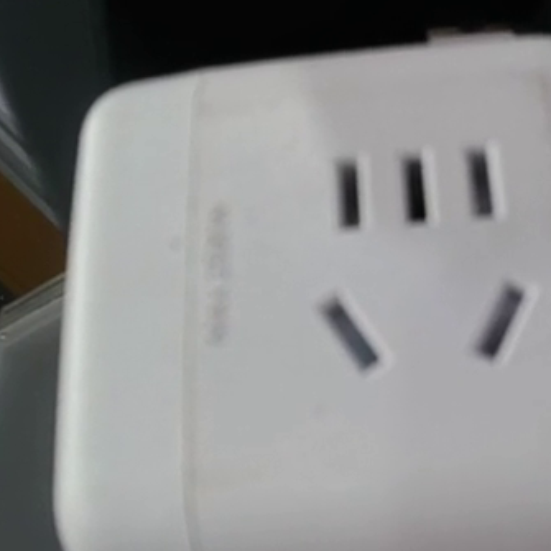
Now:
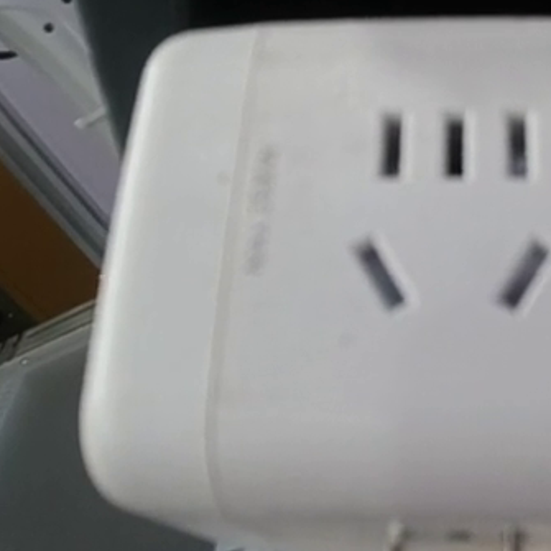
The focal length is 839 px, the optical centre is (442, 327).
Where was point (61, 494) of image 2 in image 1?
[40, 468]
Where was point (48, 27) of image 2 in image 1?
out of view
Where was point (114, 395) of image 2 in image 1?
moved
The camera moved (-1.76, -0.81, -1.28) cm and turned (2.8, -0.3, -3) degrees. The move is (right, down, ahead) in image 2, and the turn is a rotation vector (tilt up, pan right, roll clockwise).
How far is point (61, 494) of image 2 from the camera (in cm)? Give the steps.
In image 1: (40, 468)
Lens distortion: too large to triangulate
Depth ≈ 65.3 cm
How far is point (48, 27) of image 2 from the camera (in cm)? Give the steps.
In image 1: out of view, so can't triangulate
Depth ≈ 39.8 cm
